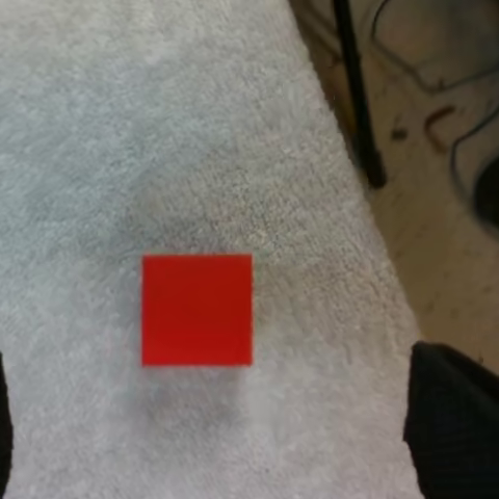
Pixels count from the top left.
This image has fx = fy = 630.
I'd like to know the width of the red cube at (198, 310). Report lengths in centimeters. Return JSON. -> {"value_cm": 3.9}
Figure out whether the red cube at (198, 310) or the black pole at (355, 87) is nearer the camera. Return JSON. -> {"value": "red cube"}
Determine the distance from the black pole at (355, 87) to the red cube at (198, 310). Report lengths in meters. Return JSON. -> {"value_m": 0.794}
